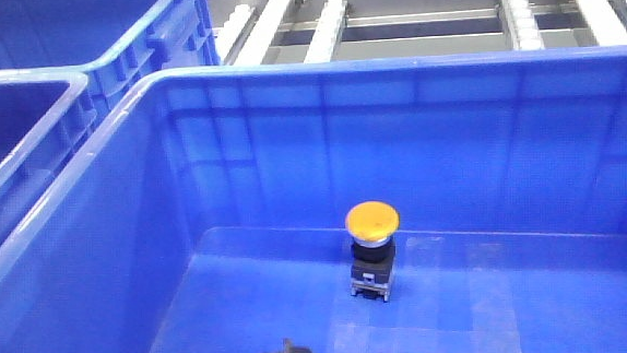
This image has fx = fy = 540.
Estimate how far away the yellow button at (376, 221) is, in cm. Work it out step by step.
True size ~ 3.8 cm
Edges: (345, 221), (399, 221)
Size in the image = 399 - 345 = 54 px
Depth = focal length * true size / size in the image = 540 * 3.8 / 54 = 38.0 cm
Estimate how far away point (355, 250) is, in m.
0.410
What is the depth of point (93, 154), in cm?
35.3
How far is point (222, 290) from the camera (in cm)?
47.1
